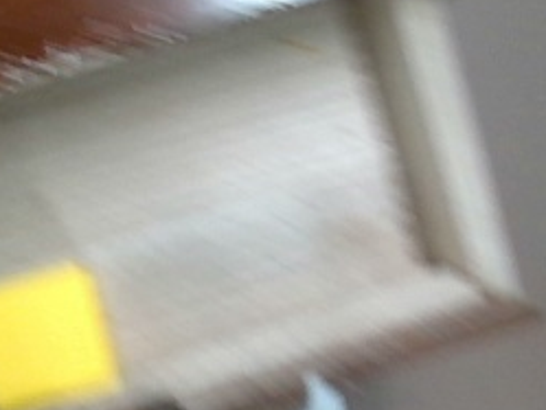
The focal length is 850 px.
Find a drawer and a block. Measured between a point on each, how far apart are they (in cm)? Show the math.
Drawer: at (415, 183), depth ~ 38.2 cm
Block: at (40, 340), depth ~ 35.0 cm
Difference in the image plane ~ 17.5 cm
Depth difference = 38.2 - 35.0 = 3.2 cm
Distance = sqrt(difference in the image plane**2 + depth difference**2) = sqrt(17.5**2 + 3.2**2) = 17.8 cm
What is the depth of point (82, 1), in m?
0.286
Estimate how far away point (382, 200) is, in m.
0.386
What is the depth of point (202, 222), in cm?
37.9
